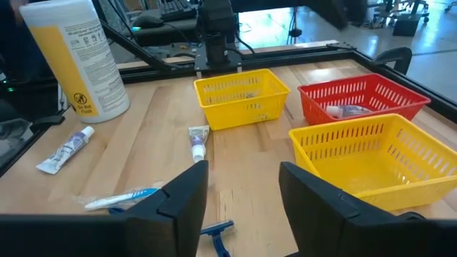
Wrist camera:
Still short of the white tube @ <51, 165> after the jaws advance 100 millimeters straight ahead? yes
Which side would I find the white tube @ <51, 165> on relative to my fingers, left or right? left
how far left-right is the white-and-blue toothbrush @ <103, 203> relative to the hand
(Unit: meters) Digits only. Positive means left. +0.163
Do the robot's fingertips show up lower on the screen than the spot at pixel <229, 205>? no
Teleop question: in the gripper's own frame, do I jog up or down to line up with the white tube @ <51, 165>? down
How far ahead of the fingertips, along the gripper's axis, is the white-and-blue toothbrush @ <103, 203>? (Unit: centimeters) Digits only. 14.1
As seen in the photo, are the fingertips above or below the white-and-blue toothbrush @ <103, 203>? above
